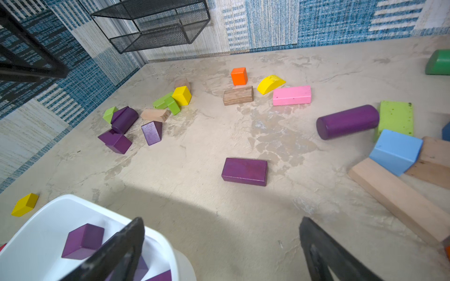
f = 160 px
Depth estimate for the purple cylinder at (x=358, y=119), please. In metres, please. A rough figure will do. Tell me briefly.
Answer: Around 0.20 meters.
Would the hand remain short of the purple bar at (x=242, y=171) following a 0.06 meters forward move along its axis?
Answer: yes
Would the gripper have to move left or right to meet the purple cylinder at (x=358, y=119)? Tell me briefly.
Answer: Right for the purple cylinder at (x=358, y=119).
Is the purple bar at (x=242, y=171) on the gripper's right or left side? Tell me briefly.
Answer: Right, as far as I can tell.
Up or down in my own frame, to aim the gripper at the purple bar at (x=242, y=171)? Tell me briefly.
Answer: It's down.
